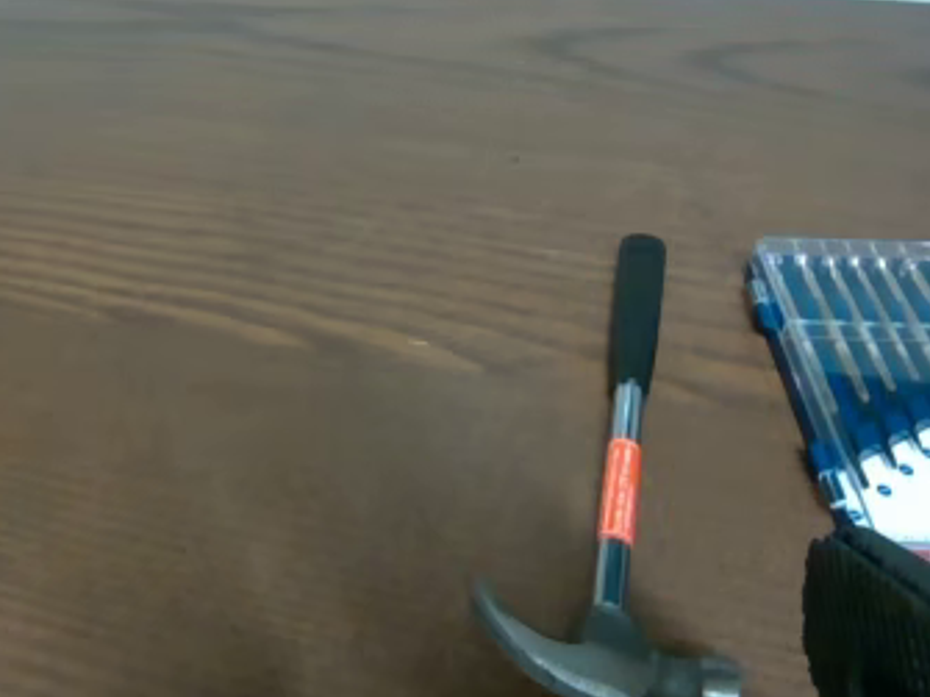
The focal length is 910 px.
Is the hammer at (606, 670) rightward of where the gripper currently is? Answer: yep
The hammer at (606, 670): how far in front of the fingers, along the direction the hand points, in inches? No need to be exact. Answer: 3 in
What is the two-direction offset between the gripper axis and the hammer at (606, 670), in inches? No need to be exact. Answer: right by 2 in, down by 4 in
